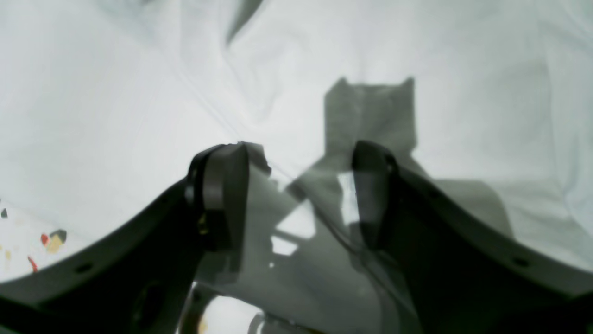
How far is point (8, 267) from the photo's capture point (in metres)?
0.136

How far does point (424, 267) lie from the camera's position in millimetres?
73

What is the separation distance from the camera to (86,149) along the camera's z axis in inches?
5.18

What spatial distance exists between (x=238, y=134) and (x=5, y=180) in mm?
127

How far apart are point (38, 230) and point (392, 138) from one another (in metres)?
0.189

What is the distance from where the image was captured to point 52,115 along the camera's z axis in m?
0.128

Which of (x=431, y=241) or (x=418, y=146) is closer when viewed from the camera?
(x=431, y=241)

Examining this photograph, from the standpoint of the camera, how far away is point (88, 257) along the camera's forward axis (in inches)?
2.16

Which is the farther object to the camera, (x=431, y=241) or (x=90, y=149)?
(x=90, y=149)

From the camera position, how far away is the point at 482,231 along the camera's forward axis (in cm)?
6.1

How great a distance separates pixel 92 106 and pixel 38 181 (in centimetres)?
4.8

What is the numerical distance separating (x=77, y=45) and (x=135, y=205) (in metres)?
0.085

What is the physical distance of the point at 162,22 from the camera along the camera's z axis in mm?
124

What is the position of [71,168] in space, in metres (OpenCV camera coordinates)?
(-0.118, 0.000, 0.132)

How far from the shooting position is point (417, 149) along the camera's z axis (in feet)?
0.375

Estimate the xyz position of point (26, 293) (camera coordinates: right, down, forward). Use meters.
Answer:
(-0.047, 0.022, 0.043)

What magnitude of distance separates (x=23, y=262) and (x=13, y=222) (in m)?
0.022

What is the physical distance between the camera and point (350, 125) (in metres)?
0.113

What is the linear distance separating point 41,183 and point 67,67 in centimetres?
6.1

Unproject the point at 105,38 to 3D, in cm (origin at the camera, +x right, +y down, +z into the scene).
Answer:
(-9.5, -6.4, 12.5)
